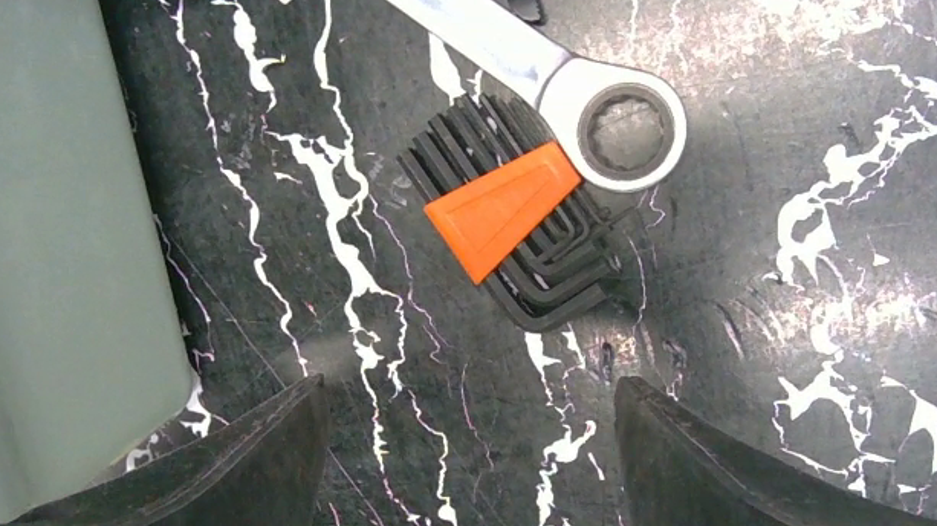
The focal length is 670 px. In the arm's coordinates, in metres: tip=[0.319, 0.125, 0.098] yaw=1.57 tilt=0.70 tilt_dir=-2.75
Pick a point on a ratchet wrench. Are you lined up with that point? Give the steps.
Ratchet wrench: at (569, 84)
Going straight down, the gripper lands at: (541, 310)
Gap right in the picture: about 0.008 m
Gap up in the picture: about 0.071 m
Picture right, in the arm's axes = (cos(yaw), sin(yaw)) = (cos(1.57), sin(1.57)) = (0.001, 1.000)
Picture up, in the arm's axes = (-sin(yaw), cos(yaw)) = (-1.000, 0.001)
Move = gap right * picture right + gap up * picture up = 0.008 * (0.001, 1.000) + 0.071 * (-1.000, 0.001) = (-0.071, 0.008) m
Goal = tip + move = (0.319, 0.125) + (-0.071, 0.008) = (0.248, 0.133) m
Distance to move = sqrt((-0.071)^2 + 0.008^2) = 0.071 m
Lined up (within 0.02 m)? 0.071 >= 0.02, so no
